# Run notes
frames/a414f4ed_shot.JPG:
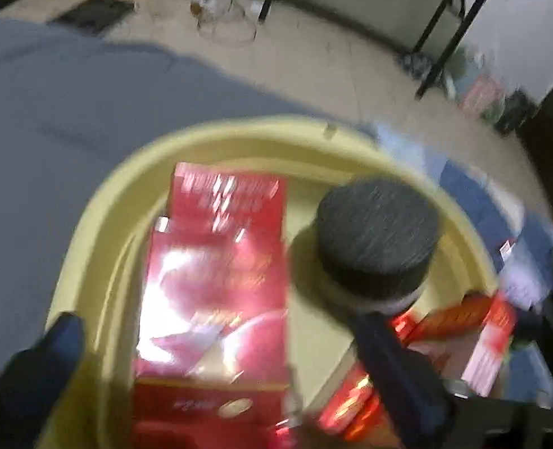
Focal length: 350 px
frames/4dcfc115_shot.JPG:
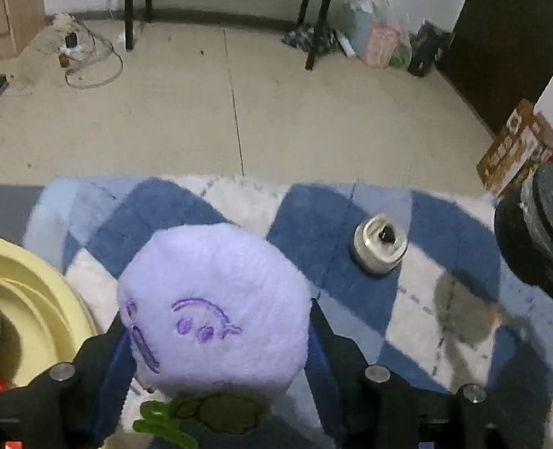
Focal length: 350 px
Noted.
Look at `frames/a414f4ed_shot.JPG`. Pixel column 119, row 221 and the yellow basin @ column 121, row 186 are 16mm apart.
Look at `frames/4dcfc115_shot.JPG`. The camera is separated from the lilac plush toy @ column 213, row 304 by 95mm.
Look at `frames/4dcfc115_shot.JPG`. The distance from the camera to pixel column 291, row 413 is 215mm.
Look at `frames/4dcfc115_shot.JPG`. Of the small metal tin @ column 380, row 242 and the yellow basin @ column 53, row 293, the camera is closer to the yellow basin.
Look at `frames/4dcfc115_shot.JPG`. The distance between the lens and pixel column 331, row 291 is 277mm.
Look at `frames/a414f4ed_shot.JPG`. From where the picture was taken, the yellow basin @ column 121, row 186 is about 147mm away.
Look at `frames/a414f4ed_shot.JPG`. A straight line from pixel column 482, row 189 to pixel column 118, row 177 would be 348mm long.
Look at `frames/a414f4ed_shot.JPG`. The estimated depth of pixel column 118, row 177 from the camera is 150mm.
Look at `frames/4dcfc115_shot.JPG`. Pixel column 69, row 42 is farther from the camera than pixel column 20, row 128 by 276mm.
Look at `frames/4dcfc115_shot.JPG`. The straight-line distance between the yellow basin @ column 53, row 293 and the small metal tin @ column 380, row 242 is 248mm.
